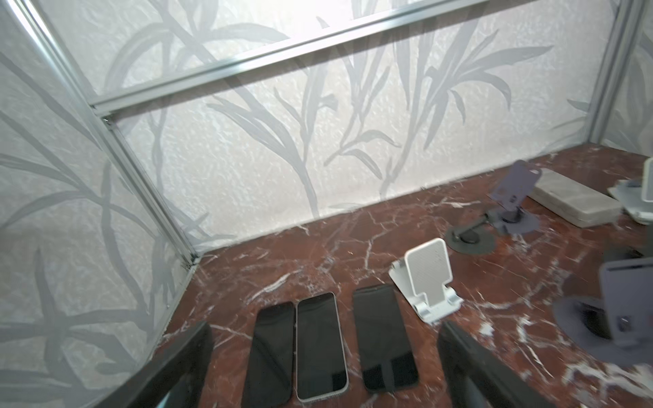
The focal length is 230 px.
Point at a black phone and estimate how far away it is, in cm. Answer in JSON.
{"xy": [388, 367], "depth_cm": 30.0}
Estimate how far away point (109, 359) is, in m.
0.42
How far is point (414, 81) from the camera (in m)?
0.56
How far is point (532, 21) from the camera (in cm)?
52.6
